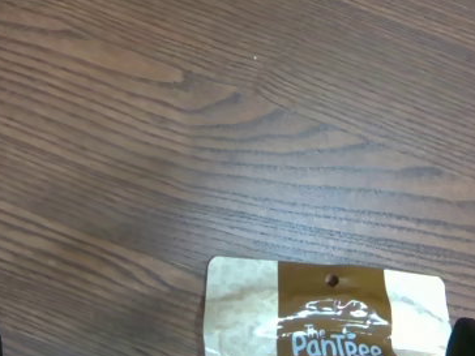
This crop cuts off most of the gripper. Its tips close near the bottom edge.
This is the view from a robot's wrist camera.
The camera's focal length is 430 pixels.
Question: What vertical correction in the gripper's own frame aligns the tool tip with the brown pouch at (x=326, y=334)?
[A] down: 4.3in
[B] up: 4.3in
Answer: A

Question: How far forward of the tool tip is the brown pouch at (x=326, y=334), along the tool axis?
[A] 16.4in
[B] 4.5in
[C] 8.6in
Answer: B

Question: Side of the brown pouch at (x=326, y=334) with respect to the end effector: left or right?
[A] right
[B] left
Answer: A

